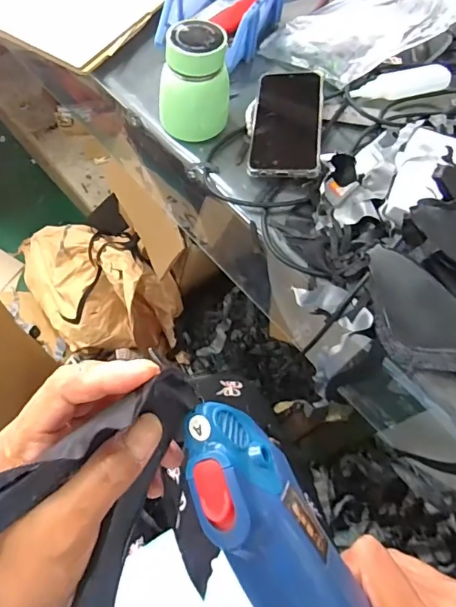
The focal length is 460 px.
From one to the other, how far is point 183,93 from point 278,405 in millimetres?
765

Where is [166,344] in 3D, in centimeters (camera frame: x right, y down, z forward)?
(-16.2, 9.3, 115.9)

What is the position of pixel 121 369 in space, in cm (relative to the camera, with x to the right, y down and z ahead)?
(-4.8, 2.7, 20.2)

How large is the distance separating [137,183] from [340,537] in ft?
2.633

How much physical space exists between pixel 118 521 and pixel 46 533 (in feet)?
0.104

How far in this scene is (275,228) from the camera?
1.632 ft

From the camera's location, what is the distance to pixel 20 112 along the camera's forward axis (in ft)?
4.789

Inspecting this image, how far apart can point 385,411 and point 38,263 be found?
939 mm

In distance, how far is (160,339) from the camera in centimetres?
114.7

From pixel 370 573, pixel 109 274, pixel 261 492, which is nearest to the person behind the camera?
pixel 261 492

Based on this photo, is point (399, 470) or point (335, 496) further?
point (335, 496)

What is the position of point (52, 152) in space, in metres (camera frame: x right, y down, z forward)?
(-0.581, -0.502, 1.378)

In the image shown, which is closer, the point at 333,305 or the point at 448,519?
the point at 333,305

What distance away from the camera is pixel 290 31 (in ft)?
1.966

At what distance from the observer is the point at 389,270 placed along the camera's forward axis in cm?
45.2

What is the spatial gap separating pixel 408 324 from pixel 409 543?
759 mm

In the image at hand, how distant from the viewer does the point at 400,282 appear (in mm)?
452

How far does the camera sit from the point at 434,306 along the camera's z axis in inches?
17.72

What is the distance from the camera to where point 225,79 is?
49.4cm

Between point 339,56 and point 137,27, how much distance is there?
0.907 feet

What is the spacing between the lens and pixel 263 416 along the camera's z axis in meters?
1.095

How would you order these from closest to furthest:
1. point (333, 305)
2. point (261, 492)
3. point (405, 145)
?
point (261, 492), point (333, 305), point (405, 145)

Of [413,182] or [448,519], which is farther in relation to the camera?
[448,519]
